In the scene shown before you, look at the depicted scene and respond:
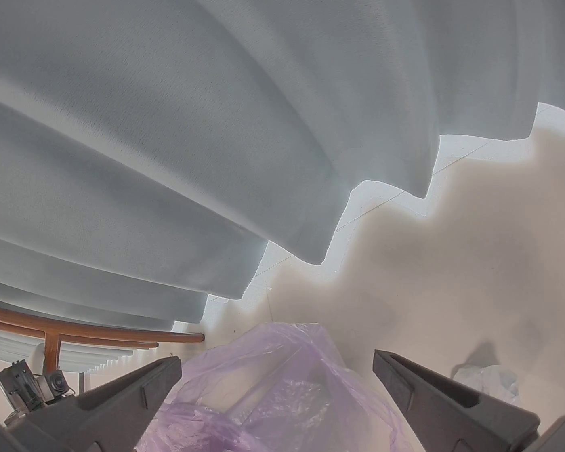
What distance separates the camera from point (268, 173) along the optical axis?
0.838 ft

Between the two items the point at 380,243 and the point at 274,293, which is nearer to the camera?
the point at 380,243

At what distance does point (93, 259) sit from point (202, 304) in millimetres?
363

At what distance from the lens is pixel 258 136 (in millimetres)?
232

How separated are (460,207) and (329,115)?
261mm

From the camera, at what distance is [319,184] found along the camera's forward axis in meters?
0.334

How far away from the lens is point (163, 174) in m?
0.169

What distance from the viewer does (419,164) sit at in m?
0.265

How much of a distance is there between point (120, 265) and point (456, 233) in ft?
1.737

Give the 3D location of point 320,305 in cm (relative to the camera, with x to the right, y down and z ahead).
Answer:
(7.3, 15.1, 37.6)

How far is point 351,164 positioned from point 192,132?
0.256m

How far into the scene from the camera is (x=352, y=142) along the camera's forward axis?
294 millimetres

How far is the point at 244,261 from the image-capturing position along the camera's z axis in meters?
0.453

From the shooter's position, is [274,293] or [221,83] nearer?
[221,83]

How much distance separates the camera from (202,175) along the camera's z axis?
0.632 feet

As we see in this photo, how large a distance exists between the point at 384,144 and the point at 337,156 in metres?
0.082

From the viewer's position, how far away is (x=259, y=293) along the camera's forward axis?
47.9 centimetres

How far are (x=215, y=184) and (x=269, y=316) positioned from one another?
33.9 cm

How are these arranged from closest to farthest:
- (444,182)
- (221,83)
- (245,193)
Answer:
(221,83), (245,193), (444,182)

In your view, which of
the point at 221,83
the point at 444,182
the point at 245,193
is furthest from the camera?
the point at 444,182

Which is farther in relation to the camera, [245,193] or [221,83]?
[245,193]

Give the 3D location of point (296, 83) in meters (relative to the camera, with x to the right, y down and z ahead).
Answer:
(0.017, -0.167, 0.223)

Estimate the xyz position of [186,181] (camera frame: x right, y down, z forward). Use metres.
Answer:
(-0.088, -0.043, 0.183)
